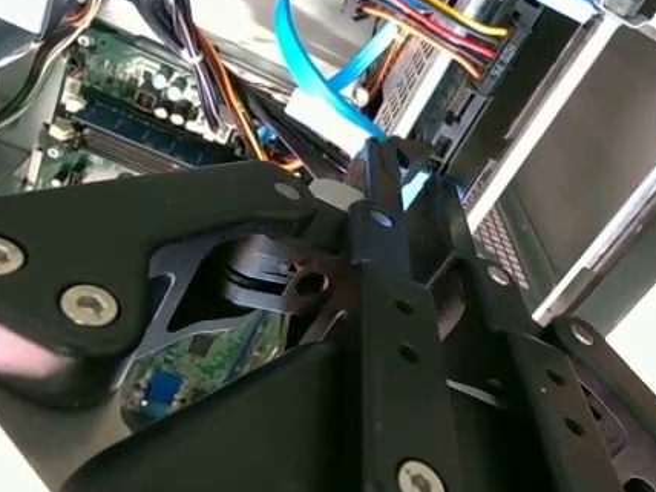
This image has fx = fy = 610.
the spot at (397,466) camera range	0.065 m
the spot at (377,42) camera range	0.272 m
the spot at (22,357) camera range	0.067 m
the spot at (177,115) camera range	0.337 m
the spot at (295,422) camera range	0.074 m
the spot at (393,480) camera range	0.063 m
